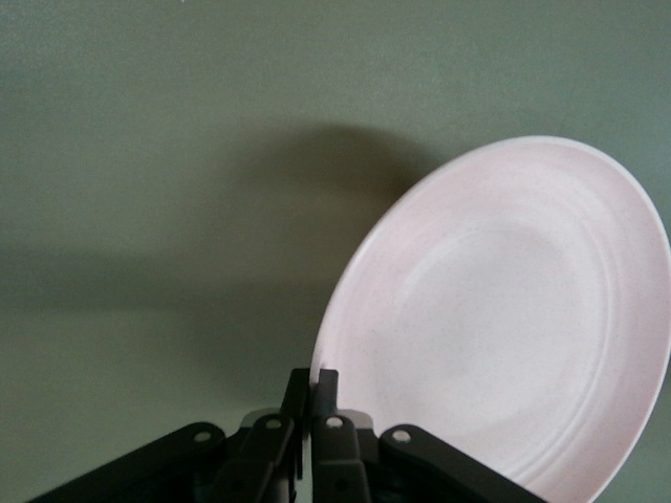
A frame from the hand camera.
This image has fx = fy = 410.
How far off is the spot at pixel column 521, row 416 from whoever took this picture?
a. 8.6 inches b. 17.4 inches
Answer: a.
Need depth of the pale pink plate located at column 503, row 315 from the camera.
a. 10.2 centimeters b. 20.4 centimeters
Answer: b.
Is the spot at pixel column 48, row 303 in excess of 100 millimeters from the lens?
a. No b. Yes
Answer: b.
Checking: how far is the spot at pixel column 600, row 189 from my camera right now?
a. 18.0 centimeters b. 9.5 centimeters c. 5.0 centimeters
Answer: a.
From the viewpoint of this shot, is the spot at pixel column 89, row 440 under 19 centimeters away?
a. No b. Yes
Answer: a.
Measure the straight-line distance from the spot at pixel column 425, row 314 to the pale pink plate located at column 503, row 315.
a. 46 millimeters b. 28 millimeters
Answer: a.
